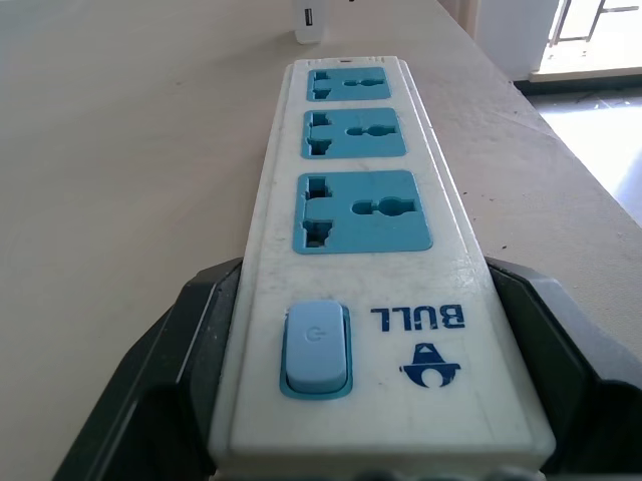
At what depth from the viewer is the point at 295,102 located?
0.490 ft

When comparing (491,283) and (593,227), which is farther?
(593,227)

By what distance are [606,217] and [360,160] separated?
91mm

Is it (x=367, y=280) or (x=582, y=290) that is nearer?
(x=367, y=280)

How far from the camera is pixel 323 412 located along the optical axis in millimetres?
65

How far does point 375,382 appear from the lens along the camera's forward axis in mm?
69

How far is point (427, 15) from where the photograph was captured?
0.31 meters

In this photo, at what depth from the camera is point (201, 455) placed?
0.06 meters

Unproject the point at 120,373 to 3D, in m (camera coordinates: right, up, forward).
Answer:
(-0.031, -0.020, 0.061)

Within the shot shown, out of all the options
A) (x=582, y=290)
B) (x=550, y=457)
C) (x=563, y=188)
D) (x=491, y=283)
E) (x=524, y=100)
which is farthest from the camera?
(x=524, y=100)

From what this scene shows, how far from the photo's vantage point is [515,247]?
0.13 metres

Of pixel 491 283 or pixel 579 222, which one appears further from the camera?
pixel 579 222

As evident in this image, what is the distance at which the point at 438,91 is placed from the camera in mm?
217

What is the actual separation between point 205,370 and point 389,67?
0.15 m

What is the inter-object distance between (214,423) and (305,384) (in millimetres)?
17

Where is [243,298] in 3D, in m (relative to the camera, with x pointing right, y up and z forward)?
(-0.016, -0.012, 0.084)

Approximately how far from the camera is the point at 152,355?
0.06m

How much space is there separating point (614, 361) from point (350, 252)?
52mm

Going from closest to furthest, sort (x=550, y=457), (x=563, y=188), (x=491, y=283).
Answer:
(x=550, y=457) → (x=491, y=283) → (x=563, y=188)

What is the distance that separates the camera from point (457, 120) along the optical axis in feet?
0.63

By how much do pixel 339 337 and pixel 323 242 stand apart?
33 millimetres

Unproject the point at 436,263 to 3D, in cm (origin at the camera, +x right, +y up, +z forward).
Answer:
(2.6, -0.5, 8.7)

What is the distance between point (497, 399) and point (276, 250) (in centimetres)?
5.4
